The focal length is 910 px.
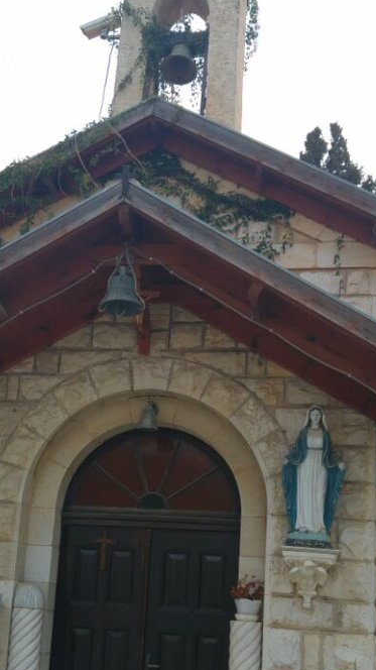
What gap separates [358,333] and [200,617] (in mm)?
2713

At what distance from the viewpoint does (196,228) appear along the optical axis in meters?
6.20

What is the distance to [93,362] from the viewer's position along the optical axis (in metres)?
7.42

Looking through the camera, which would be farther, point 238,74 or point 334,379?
point 238,74

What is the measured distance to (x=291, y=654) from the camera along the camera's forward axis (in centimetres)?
635

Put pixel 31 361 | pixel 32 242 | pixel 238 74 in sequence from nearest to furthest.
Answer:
pixel 32 242 < pixel 31 361 < pixel 238 74

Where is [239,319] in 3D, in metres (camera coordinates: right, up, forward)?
(0.40, 0.12, 7.21)

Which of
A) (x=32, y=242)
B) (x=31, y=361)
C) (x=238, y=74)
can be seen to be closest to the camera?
(x=32, y=242)

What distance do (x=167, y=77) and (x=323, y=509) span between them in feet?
17.2

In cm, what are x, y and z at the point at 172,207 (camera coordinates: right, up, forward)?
(-11, 85, 625)

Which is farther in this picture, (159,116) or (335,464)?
(159,116)

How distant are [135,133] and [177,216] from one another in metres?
2.11

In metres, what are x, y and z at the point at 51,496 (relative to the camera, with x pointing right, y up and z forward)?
(-1.11, -1.32, 7.30)

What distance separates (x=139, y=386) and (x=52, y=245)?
1460 millimetres

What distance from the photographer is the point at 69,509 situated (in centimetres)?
750

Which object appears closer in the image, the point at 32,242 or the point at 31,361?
the point at 32,242

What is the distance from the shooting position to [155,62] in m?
9.79

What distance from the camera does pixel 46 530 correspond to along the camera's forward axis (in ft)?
23.7

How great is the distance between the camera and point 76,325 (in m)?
7.53

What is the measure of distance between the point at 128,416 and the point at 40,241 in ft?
6.05

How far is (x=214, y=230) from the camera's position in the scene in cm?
616

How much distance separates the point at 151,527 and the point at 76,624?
101 cm

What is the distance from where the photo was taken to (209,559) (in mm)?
7238
